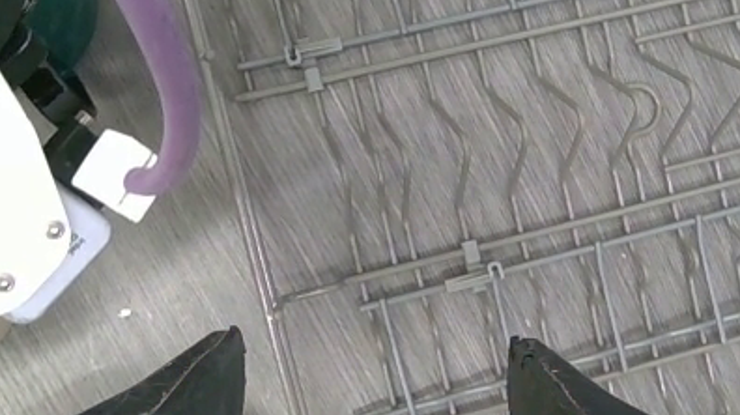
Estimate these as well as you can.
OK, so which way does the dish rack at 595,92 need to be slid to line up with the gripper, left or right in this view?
left
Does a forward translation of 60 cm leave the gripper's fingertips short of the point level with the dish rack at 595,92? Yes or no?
no
